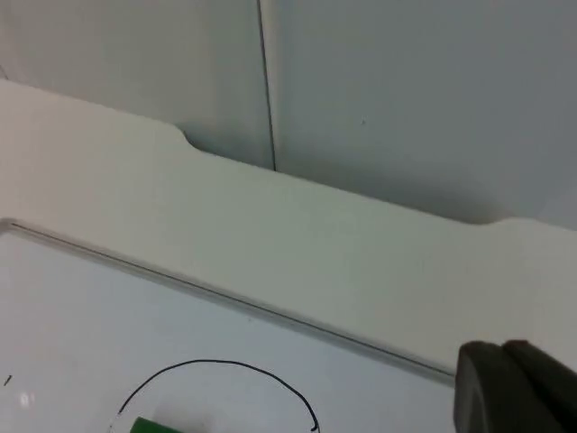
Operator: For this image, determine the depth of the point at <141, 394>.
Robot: 483 millimeters
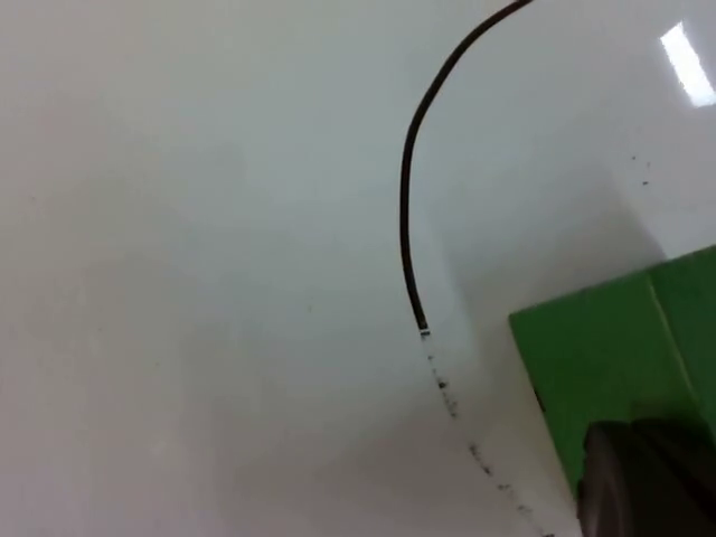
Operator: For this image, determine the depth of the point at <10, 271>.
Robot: 138 millimeters
